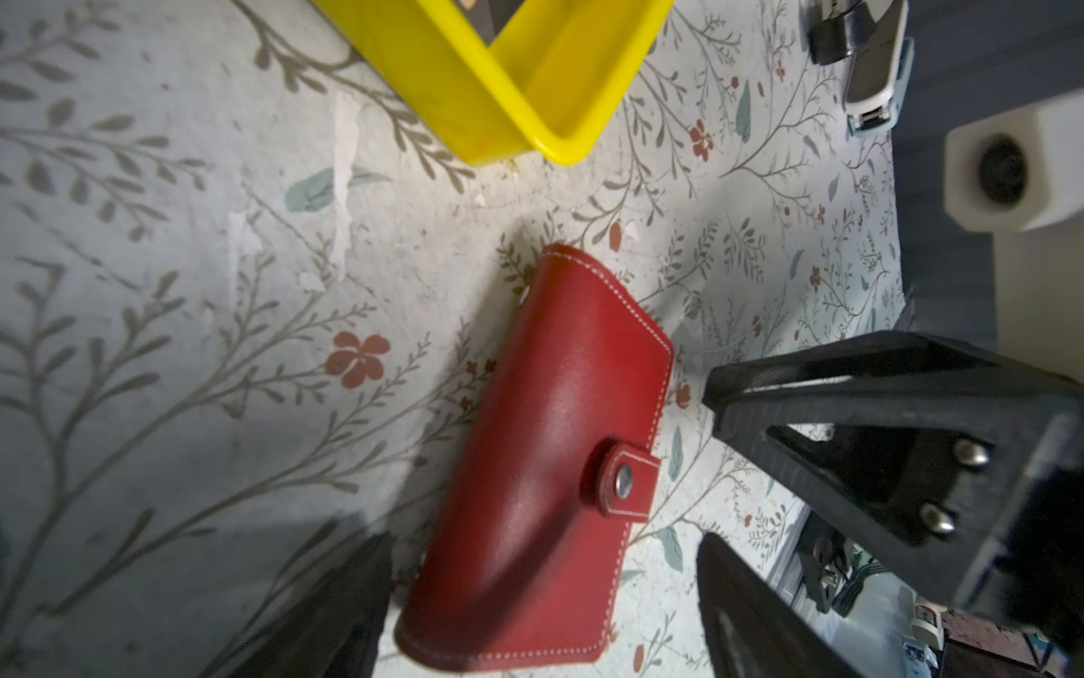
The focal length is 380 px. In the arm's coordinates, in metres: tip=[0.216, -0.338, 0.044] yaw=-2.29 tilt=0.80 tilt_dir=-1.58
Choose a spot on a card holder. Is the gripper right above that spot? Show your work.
Card holder: pixel (556, 457)
Where the gripper would land: (532, 548)
Offset right in the image: about 0.007 m
Offset up in the image: about 0.021 m
Image right, in the arm's axes = (cos(yaw), sin(yaw)) = (cos(-2.29), sin(-2.29)) = (-0.659, -0.752)
Image up, in the arm's axes = (-sin(yaw), cos(yaw)) = (0.752, -0.659)
Move = offset right * image right + offset up * image up = 0.007 * (-0.659, -0.752) + 0.021 * (0.752, -0.659) = (0.011, -0.019) m
Goal = tip + move = (0.216, -0.338) + (0.011, -0.019) = (0.227, -0.357) m
Length of the move = sqrt(0.011^2 + (-0.019)^2) = 0.022 m
Lined up (within 0.02 m)? 0.022 >= 0.02, so no
